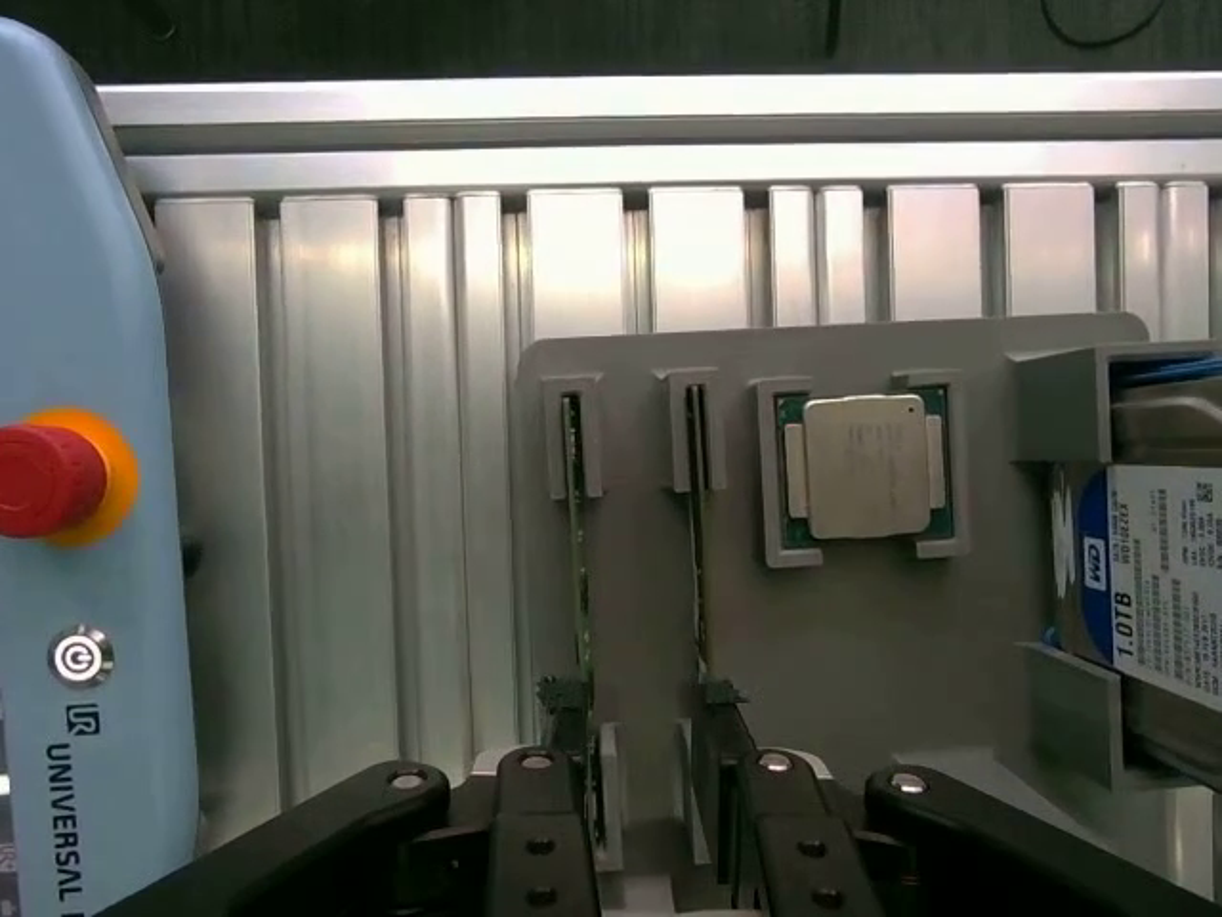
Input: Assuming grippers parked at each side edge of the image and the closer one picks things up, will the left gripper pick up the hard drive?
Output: no
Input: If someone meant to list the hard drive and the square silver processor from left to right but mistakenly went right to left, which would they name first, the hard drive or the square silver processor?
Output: the hard drive
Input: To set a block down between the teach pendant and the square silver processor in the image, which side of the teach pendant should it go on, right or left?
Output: right
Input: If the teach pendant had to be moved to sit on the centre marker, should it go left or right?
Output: right
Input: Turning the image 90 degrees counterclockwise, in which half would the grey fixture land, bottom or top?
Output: top
